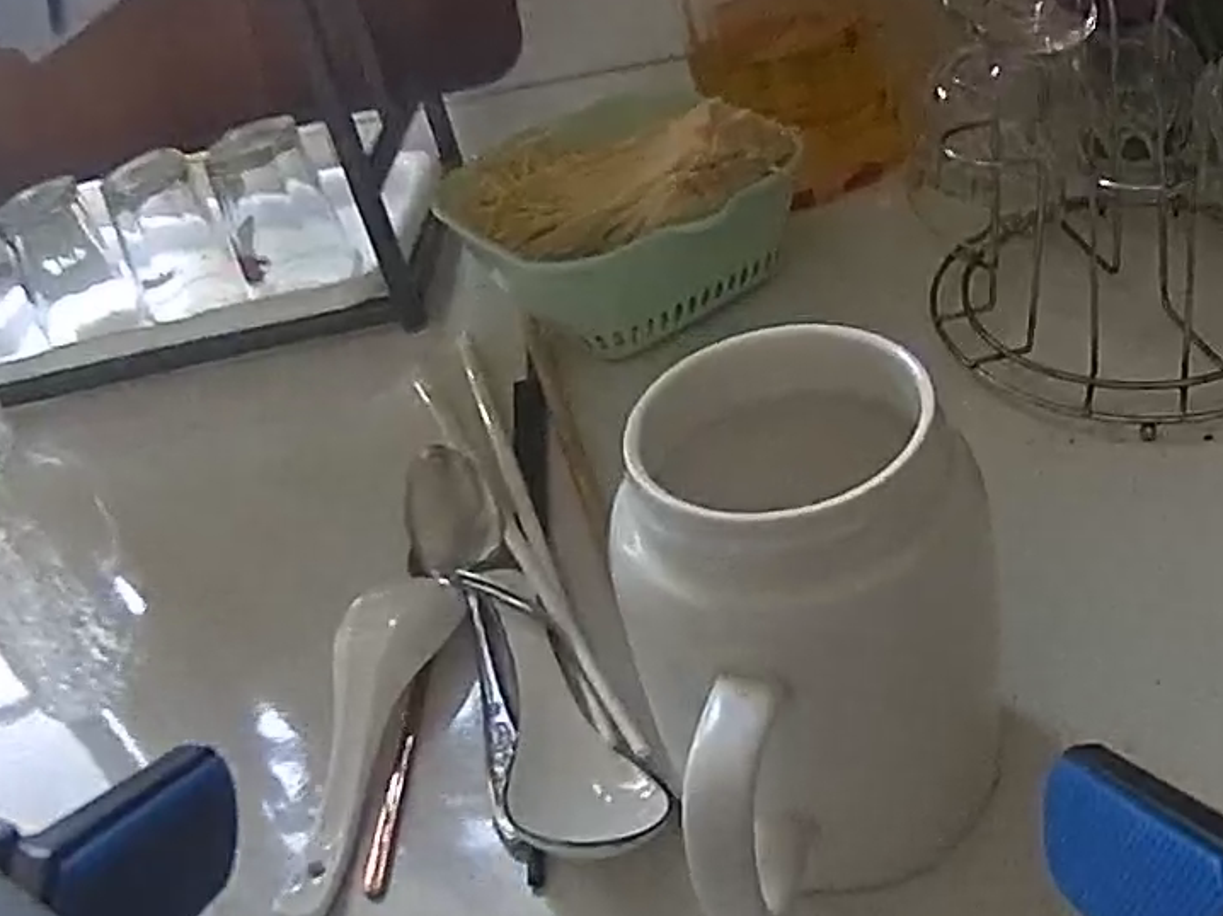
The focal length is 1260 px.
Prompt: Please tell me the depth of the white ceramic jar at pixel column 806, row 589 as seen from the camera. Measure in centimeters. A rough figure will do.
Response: 25 centimeters

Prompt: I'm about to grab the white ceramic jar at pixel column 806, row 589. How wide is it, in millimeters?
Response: 83 millimeters

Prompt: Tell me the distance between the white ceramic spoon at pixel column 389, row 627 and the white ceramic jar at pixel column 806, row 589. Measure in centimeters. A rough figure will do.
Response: 21 centimeters

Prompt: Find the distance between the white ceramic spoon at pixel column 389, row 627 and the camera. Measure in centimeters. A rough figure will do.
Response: 42 centimeters

